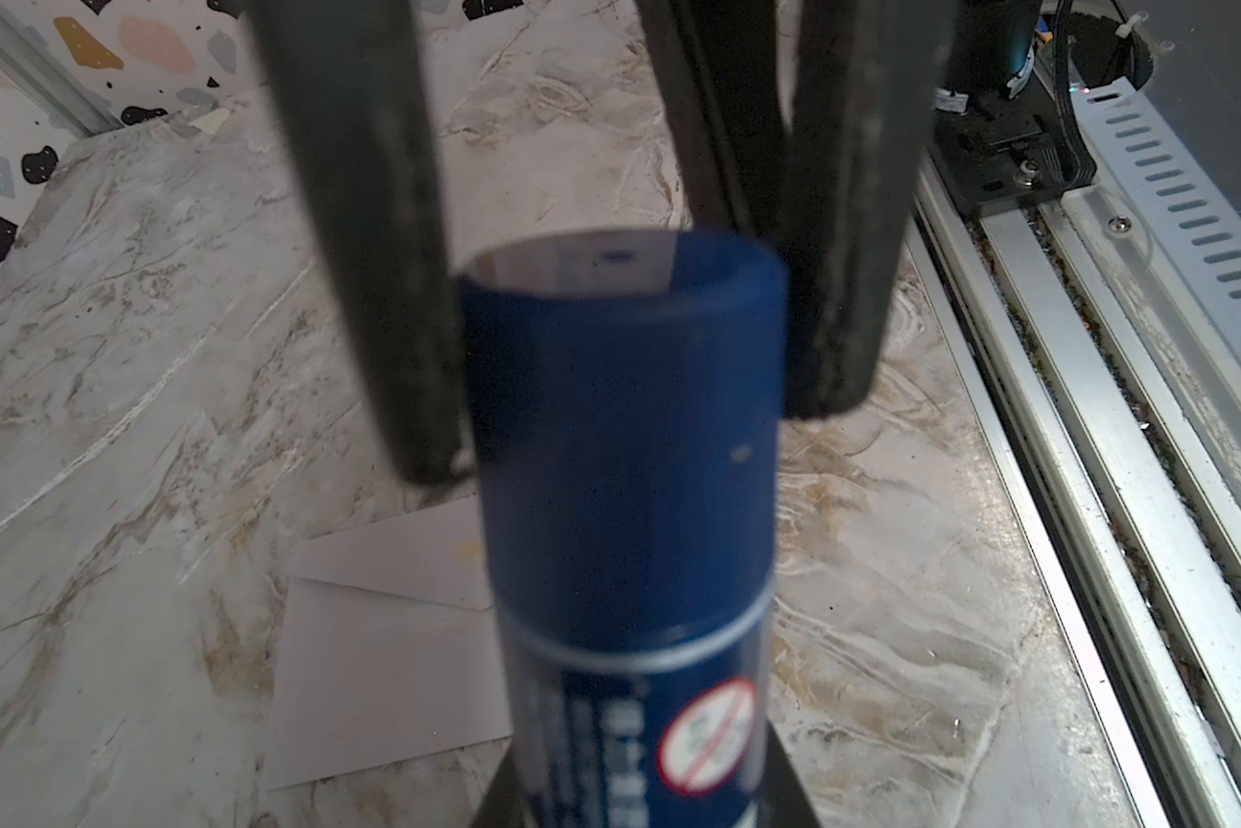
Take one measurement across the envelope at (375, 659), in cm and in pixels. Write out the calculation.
Real span ~ 11.2 cm
Edges: (348, 530), (396, 760)
Apparent span = sqrt((396 - 348)**2 + (760 - 530)**2) = 235 px
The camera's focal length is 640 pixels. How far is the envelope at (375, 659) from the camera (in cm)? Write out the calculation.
Depth = focal length * real span / apparent span = 640 * 11.2 / 235 = 30.5 cm
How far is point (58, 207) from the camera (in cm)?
57.8
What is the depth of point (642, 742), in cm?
5.0
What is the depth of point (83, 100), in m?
0.654
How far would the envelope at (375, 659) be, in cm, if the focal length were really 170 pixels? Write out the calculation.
Depth = focal length * real span / apparent span = 170 * 11.2 / 235 = 8.1 cm
